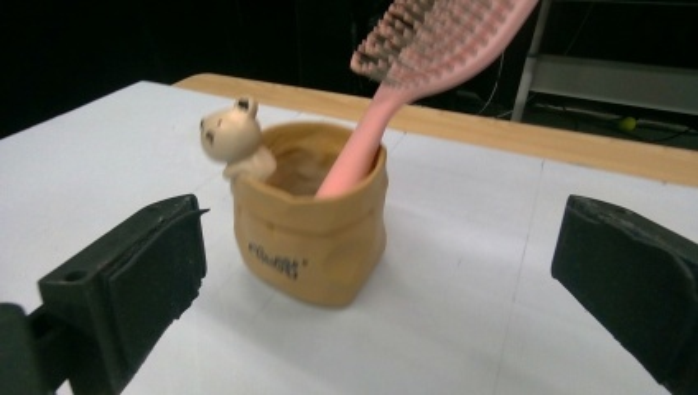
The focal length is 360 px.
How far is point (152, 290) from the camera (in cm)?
6.7
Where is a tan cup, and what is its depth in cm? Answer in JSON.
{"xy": [311, 241], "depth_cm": 15.8}
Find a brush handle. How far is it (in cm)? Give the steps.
Position in the image: (349, 168)
Opposite edges: (347, 139), (374, 156)
Size in the image = √((374 − 347)² + (156 − 139)²) = 32 px
Actual size ≈ 1.5 cm
Depth = focal length × actual size / size in the image = 360 × 1.5 / 32 = 16.9 cm
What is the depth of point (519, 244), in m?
0.220
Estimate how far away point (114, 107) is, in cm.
42.4
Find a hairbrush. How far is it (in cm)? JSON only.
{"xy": [437, 38], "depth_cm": 15.2}
